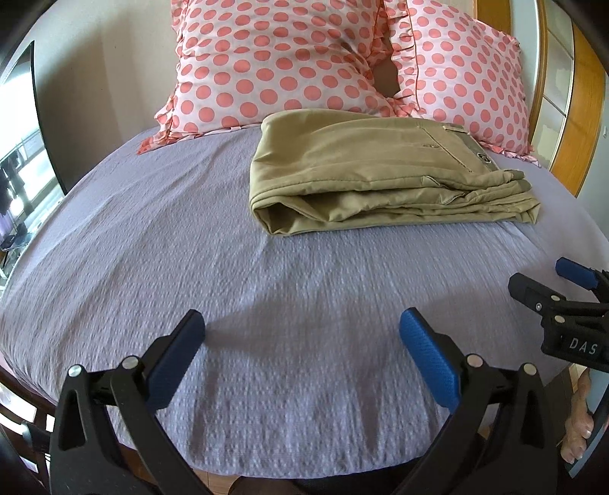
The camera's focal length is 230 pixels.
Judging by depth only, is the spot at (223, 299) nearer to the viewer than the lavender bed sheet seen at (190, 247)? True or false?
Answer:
true
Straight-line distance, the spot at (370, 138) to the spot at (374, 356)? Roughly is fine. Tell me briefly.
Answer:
About 0.24 m, straight-line.
